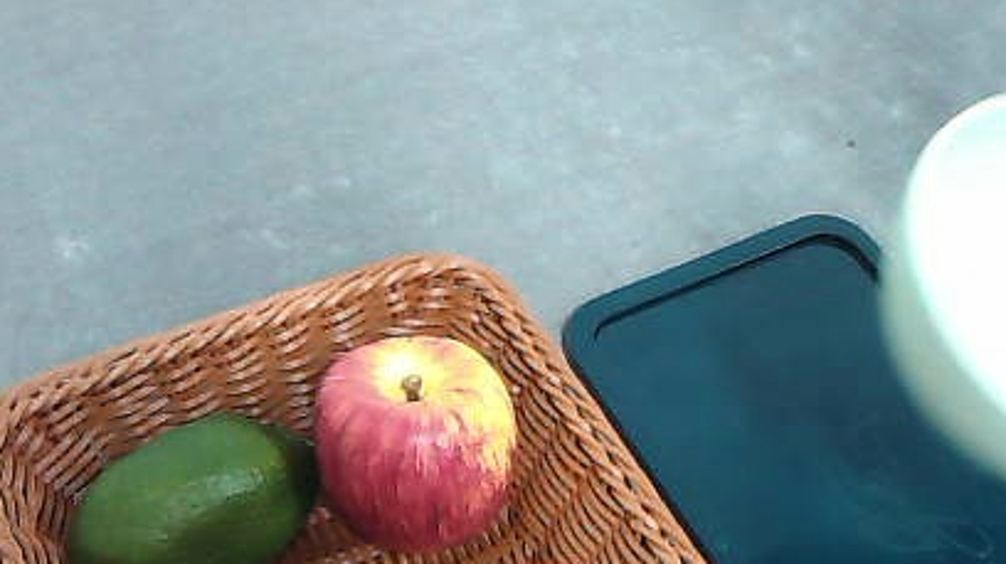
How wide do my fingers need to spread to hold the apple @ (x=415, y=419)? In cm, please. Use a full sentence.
Width-wise, the apple @ (x=415, y=419) comes in at 6.6 centimeters.

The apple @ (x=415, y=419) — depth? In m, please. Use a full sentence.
The distance between the lens and the apple @ (x=415, y=419) is 0.367 meters.

